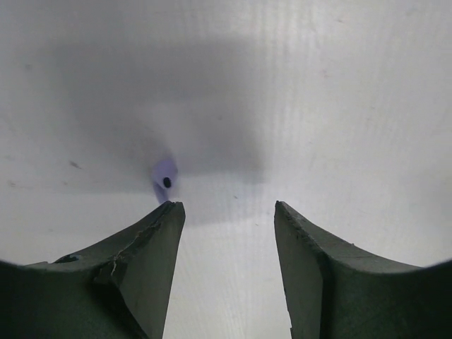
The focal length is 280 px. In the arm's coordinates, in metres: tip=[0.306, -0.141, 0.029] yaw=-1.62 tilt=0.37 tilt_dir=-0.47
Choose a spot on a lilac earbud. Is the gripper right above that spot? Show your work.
Lilac earbud: at (164, 176)
Going straight down, the gripper lands at: (222, 190)
Gap right in the picture ≈ -0.032 m
Gap up in the picture ≈ 0.014 m
Picture right, in the arm's axes = (cos(yaw), sin(yaw)) = (cos(-1.62), sin(-1.62)) = (-0.049, -0.999)
Picture up, in the arm's axes = (-sin(yaw), cos(yaw)) = (0.999, -0.049)
Move = gap right * picture right + gap up * picture up = -0.032 * (-0.049, -0.999) + 0.014 * (0.999, -0.049) = (0.016, 0.031) m
Goal = tip + move = (0.306, -0.141) + (0.016, 0.031) = (0.322, -0.110) m
Distance to move = sqrt(0.016^2 + 0.031^2) = 0.035 m
Lined up (within 0.02 m)? 0.035 >= 0.02, so no
